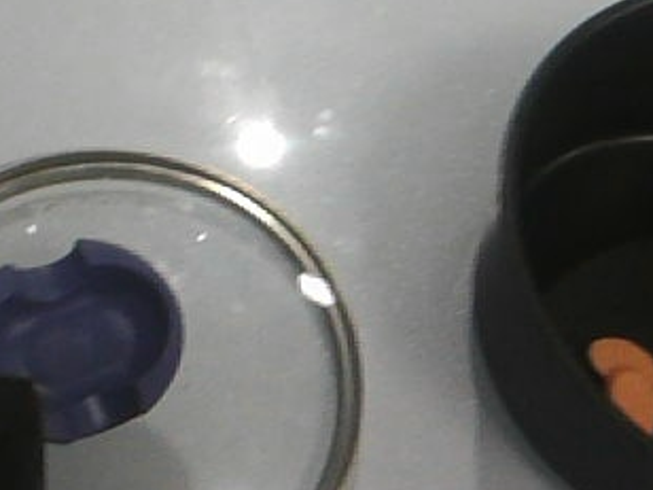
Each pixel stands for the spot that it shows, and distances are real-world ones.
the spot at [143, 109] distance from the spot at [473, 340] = 15.1 cm
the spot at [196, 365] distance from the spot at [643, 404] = 15.0 cm
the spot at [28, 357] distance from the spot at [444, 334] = 14.0 cm
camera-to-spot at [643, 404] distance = 34.6 cm
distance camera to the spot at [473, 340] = 36.3 cm
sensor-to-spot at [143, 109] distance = 39.5 cm
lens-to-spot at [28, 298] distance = 30.5 cm
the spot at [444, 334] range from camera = 36.3 cm
